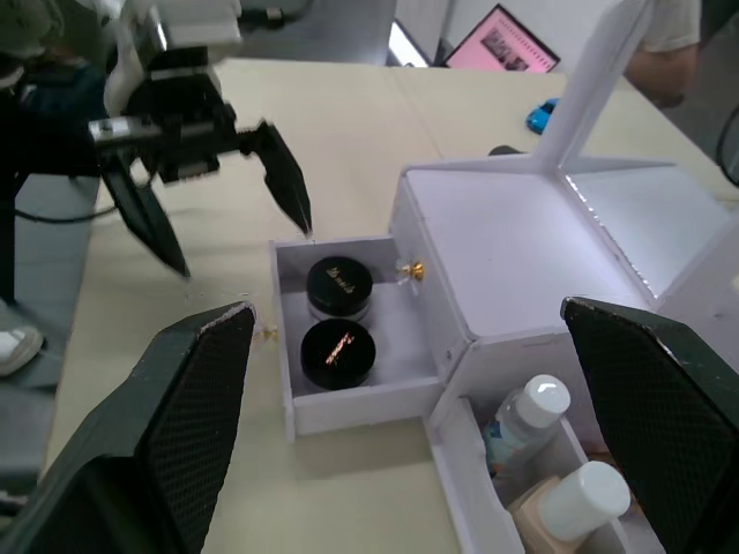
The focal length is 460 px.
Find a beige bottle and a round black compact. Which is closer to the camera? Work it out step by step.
Beige bottle: at (558, 513), depth ~ 21.9 cm
Round black compact: at (337, 349), depth ~ 31.4 cm
Compare the depths: 21.9 < 31.4
Closer: beige bottle
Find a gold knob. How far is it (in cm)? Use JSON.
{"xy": [413, 270], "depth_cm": 31.0}
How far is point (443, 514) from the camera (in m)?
0.297
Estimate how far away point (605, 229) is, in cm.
31.3
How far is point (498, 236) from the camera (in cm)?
30.4
